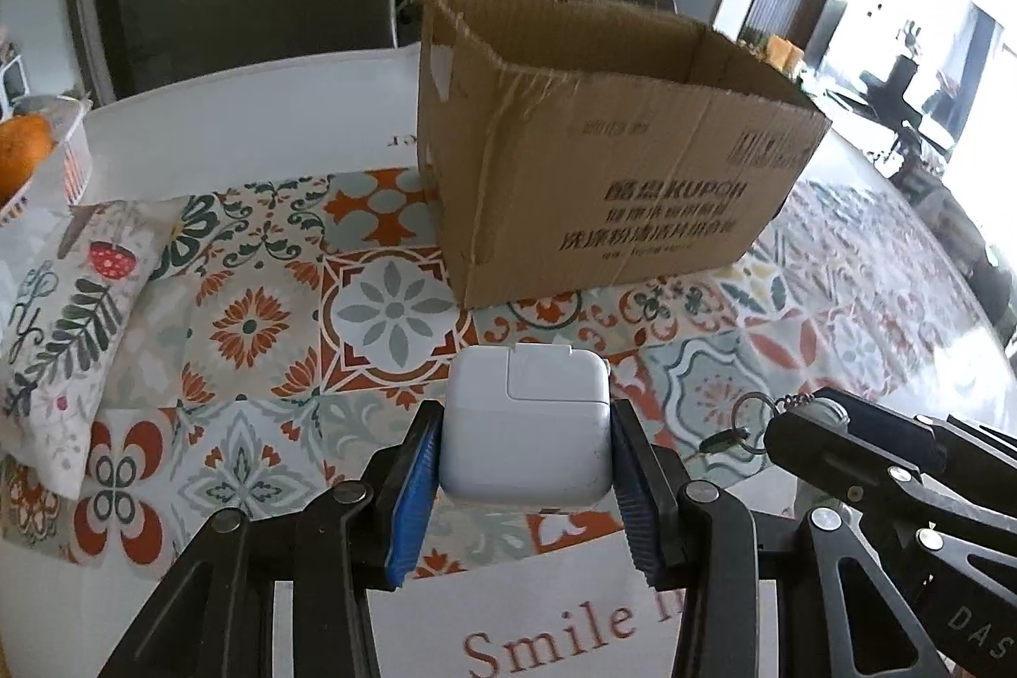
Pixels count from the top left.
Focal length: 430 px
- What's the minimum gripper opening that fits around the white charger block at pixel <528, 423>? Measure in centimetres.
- 4.3 centimetres
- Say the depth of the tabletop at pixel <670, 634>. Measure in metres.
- 0.160 metres
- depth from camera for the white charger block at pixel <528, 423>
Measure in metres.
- 0.105 metres
